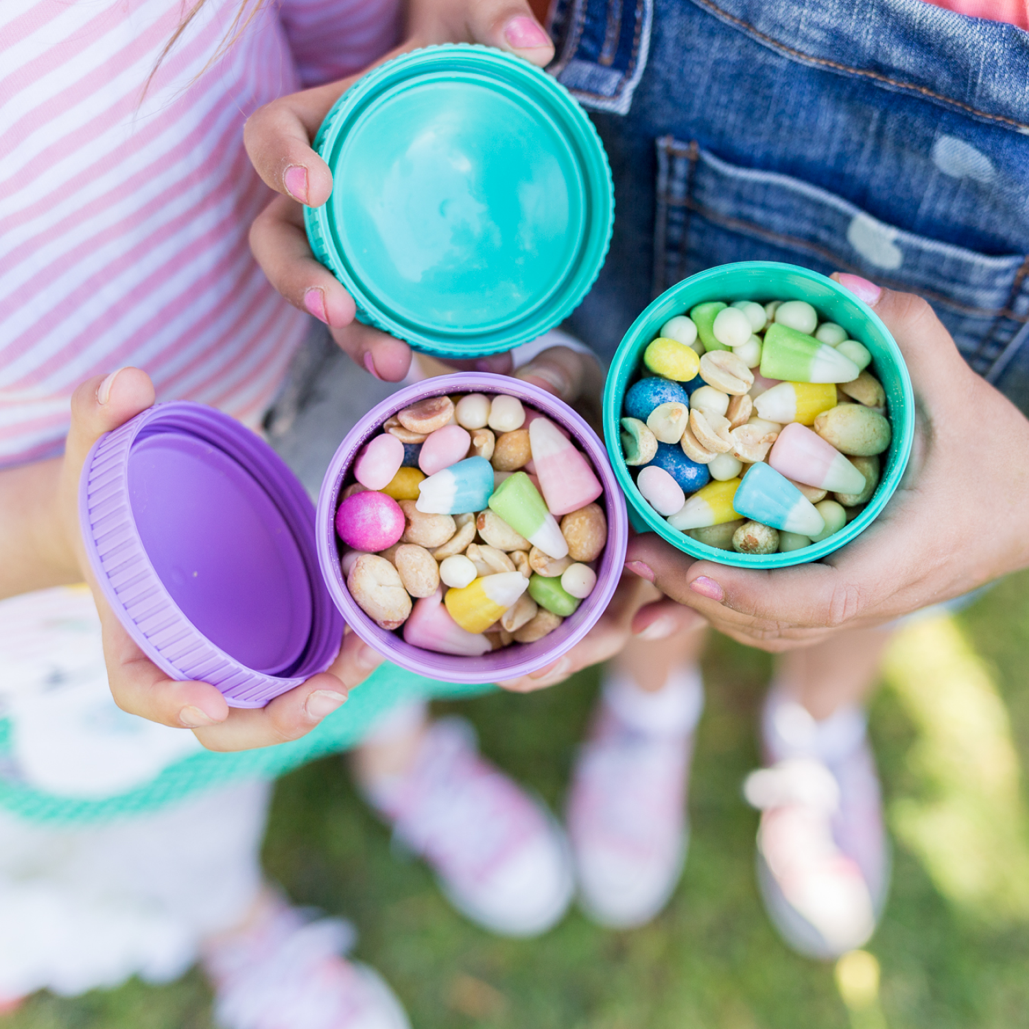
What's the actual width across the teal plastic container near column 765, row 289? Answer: Approx. 8.7 cm.
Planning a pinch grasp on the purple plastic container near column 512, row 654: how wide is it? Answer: Approx. 8.7 cm.
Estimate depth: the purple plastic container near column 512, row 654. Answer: Approx. 36.3 cm.
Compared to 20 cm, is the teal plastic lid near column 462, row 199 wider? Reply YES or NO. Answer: NO.
